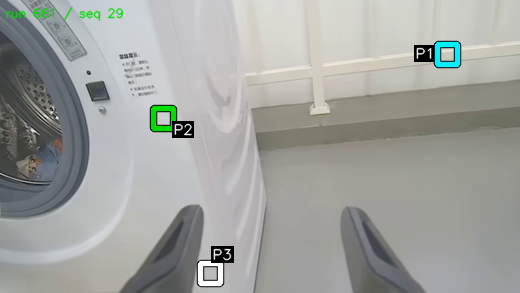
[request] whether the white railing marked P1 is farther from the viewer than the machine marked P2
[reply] Yes.
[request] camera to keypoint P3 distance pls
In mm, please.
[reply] 508 mm.
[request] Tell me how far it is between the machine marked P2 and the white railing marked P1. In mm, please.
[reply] 1190 mm.
